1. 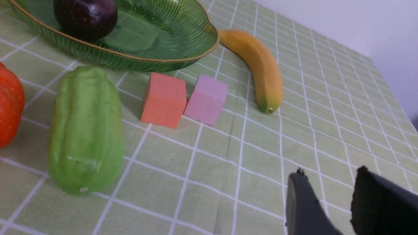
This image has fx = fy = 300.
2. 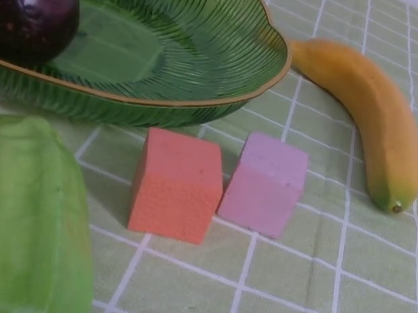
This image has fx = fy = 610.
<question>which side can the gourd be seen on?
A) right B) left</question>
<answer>B) left</answer>
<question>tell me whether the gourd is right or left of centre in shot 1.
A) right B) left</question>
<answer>B) left</answer>
